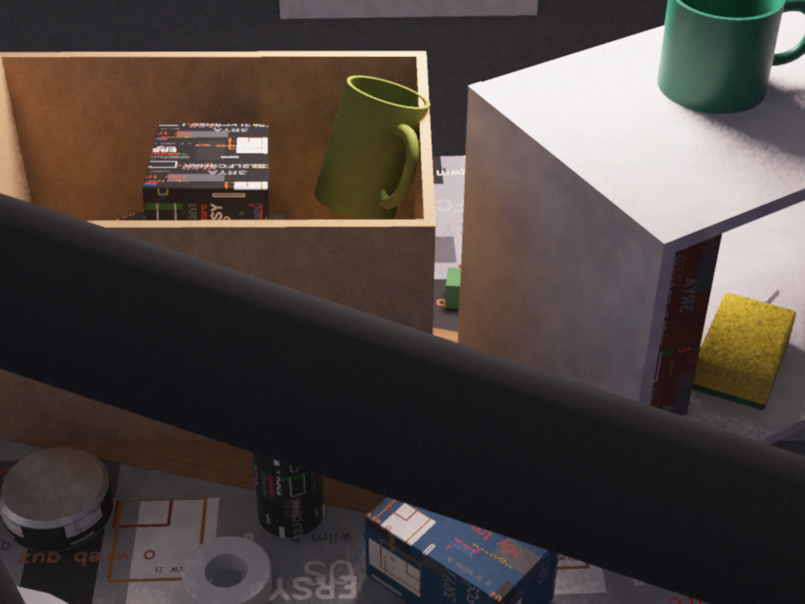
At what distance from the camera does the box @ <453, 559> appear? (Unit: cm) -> 93.7 cm.
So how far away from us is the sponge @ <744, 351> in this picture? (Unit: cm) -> 113.6 cm.
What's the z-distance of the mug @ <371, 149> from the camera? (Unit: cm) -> 108.5 cm.
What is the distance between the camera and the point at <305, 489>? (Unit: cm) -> 100.4 cm.
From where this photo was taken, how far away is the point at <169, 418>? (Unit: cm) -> 55.2 cm.
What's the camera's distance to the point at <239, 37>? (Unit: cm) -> 325.7 cm.
